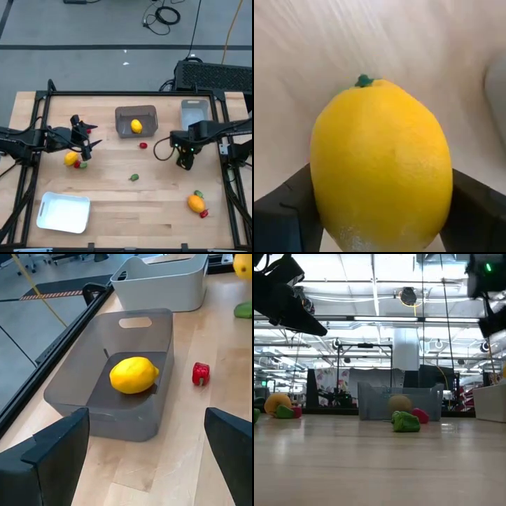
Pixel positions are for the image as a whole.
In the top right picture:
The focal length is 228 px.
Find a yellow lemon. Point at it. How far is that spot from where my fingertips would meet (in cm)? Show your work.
Where the fingertips would meet: at (383, 166), depth ≈ 10.9 cm
Yellow lemon: at (380, 166), depth ≈ 6.7 cm
Ahead = object depth - fingertip depth = 6.7 - 10.9 = -4.2 cm
Right of the fingertips ≈ -0.5 cm
Down from the fingertips ≈ -0.7 cm
Distance = √(ahead² + right² + down²) = √((-4.2)² + (-0.5)² + (-0.7)²) = 4.3 cm
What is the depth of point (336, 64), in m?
0.164
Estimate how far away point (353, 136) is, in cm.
6.9
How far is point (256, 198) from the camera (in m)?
0.195
